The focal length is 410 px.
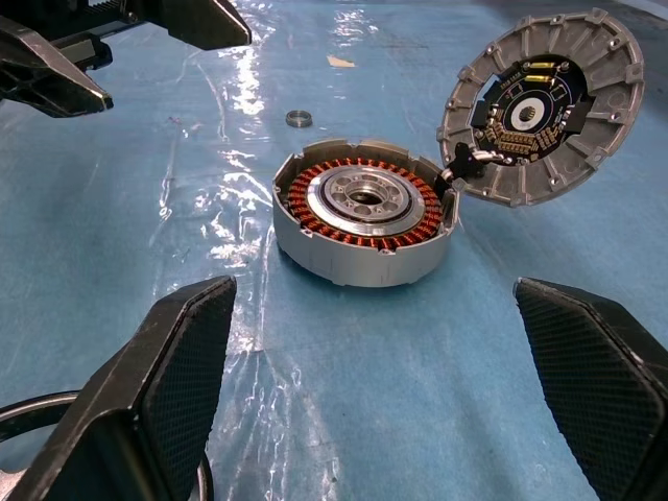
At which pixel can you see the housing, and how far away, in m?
(365, 223), 0.191 m

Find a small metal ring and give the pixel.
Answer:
(300, 117)

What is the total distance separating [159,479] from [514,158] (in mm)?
195

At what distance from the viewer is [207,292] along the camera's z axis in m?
0.09

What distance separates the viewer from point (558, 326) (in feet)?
0.28

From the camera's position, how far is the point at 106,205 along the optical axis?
0.749 ft

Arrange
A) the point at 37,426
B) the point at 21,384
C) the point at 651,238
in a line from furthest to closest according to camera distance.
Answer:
the point at 651,238 > the point at 21,384 > the point at 37,426

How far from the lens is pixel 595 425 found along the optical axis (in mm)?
73

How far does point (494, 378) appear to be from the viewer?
0.555 feet

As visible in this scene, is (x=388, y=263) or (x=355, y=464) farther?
(x=388, y=263)

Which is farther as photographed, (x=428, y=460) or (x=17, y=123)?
(x=17, y=123)

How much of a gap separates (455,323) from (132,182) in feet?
0.65

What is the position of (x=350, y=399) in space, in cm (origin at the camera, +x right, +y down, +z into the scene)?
(0.8, 5.7, 15.9)

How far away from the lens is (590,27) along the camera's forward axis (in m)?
0.17

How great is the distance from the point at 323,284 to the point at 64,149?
0.20 m

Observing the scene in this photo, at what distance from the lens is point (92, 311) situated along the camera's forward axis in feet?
0.58

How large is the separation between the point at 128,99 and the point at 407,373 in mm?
297

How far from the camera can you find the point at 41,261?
7.70 inches

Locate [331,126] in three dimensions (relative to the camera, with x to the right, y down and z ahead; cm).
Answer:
(0.1, -9.5, 31.4)
